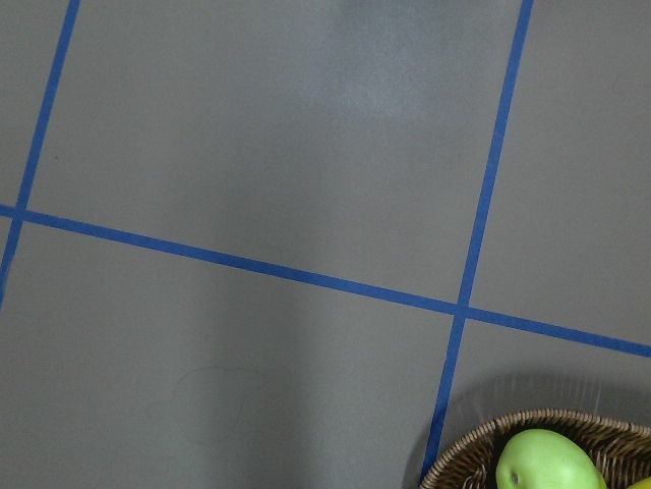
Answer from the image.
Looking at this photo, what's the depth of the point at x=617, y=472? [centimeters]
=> Around 38.9 centimeters
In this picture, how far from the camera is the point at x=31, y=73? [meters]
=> Around 0.422 meters
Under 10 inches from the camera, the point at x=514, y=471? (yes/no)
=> No
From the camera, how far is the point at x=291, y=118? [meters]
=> Around 0.416 meters
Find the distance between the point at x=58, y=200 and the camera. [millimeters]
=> Around 417 millimeters
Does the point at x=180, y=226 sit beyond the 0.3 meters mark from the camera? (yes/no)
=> Yes
